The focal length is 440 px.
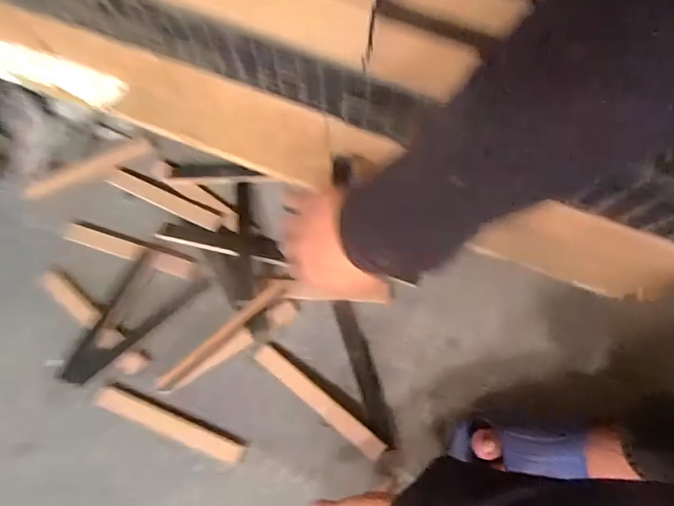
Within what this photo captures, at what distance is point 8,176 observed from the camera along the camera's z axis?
0.570 meters

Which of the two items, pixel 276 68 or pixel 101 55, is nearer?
pixel 276 68

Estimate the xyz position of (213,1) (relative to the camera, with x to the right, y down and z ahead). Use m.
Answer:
(-0.091, -0.184, 0.323)

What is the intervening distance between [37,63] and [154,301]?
11.88 inches

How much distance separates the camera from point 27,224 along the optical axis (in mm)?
562

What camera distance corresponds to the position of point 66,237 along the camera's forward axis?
0.560m

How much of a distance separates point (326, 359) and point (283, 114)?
28.0 cm

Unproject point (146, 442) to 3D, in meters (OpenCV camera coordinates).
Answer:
(-0.216, 0.214, 0.499)

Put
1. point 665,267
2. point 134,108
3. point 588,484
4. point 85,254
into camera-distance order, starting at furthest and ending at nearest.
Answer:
1. point 85,254
2. point 134,108
3. point 665,267
4. point 588,484

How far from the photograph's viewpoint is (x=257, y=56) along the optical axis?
1.188 ft

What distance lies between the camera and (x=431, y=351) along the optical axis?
53.9 centimetres

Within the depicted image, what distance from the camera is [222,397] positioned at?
0.499m

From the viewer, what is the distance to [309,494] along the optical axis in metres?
0.477

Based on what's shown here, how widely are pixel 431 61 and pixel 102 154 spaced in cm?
48.6

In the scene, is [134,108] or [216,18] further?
[134,108]

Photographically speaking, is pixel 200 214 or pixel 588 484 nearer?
pixel 588 484

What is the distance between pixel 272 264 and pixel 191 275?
0.102m

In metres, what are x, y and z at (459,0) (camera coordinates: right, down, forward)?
(0.073, -0.150, 0.263)

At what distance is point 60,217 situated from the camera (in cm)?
56.7

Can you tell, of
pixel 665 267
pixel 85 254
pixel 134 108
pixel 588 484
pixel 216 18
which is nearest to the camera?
pixel 588 484

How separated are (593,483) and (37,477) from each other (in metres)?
0.552

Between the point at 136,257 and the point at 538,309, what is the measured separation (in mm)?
504

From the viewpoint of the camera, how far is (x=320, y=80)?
0.355 m
